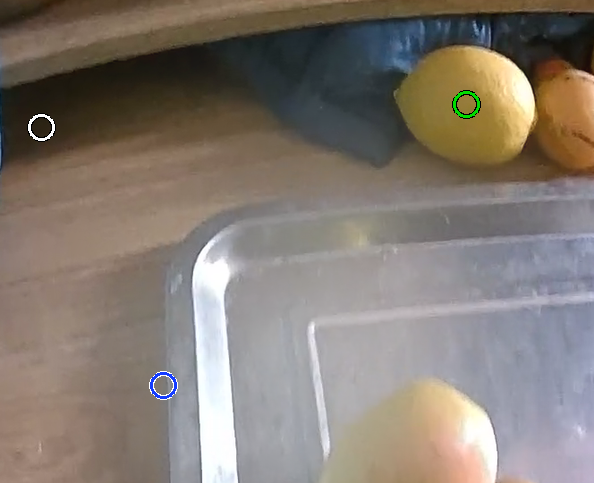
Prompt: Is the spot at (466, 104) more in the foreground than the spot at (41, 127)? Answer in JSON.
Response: {"result": true}

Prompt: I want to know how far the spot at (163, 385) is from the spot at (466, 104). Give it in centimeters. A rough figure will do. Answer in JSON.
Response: {"result_cm": 17}

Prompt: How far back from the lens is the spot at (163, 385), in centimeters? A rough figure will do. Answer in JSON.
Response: {"result_cm": 24}

